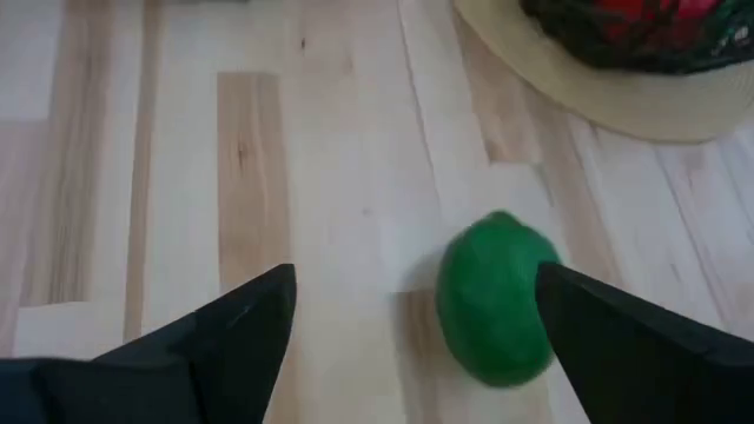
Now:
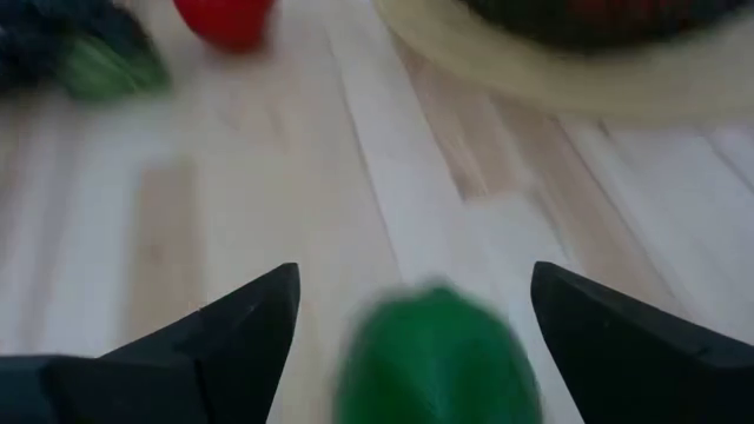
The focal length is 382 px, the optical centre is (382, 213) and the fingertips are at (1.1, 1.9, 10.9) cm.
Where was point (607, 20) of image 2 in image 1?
[627, 47]
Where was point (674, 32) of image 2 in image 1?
[662, 70]
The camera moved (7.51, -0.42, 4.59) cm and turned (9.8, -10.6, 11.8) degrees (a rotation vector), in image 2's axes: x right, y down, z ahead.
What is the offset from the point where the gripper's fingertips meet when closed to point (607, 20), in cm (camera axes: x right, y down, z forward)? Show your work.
Same point in image 1: (627, 47)
Lens distortion: small
Without the rotation = (627, 47) rotated by (-9.8, 10.6, -11.8) degrees = (679, 47)
Shift in x = 679 − 607 = 72 px
Pixels from centre = 679 − 382 = 297 px
Depth = (focal length × move right − pixels from centre × move ahead) ÷ shift = (382 × 7.51 − 297 × 4.59) ÷ 72 = (2868.82 − 1363.23) ÷ 72 = 1505.59 ÷ 72 = 20.9 cm
Right of the camera ≈ 12.4 cm
Down from the camera ≈ -10.7 cm
Offset = (right, down, depth) − fingertips = (12.4, -10.7, 20.9) − (1.1, 1.9, 10.9) = (11.3, -12.6, 10.0) cm
Between the fingers? no
